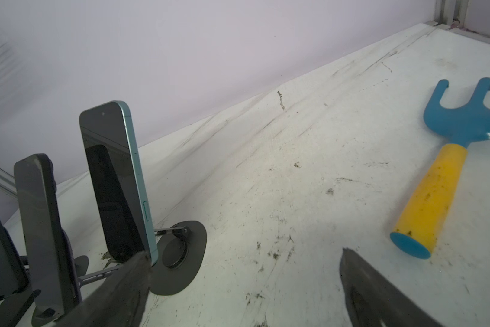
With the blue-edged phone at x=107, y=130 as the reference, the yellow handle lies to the right in the picture.
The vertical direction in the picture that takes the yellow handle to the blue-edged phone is up.
